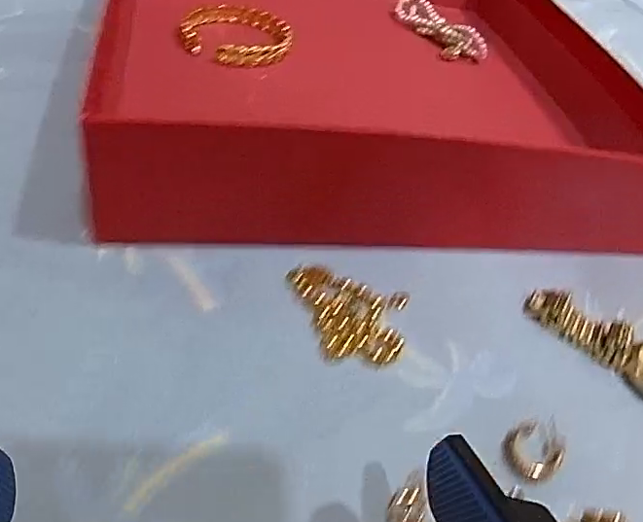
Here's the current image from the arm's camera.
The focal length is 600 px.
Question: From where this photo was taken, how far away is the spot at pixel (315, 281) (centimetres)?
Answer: I'd say 19.0 centimetres.

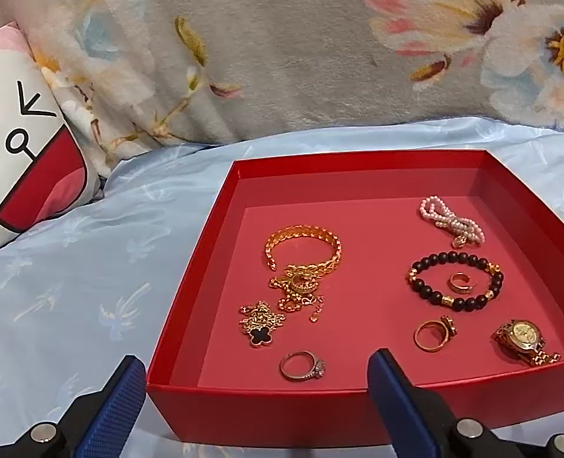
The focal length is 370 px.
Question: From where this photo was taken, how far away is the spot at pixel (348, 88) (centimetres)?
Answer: I'd say 42.8 centimetres.

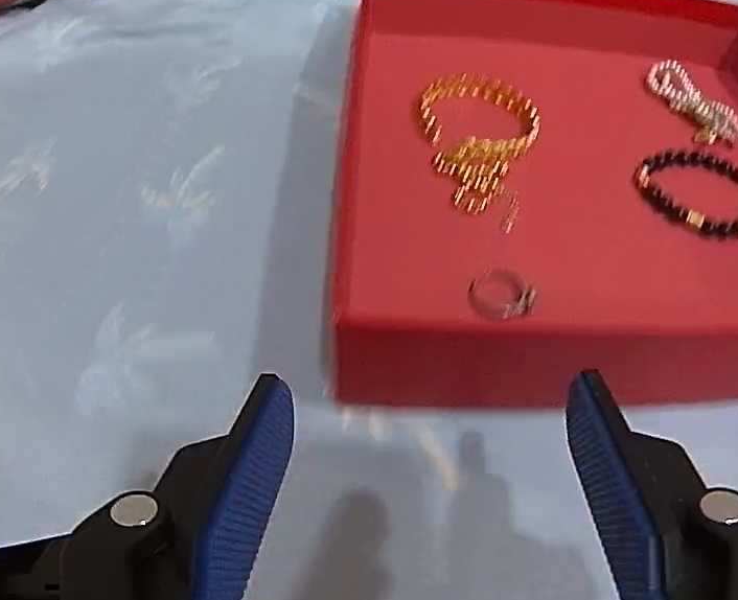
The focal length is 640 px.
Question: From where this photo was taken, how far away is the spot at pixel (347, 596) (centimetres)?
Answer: I'd say 16.5 centimetres.

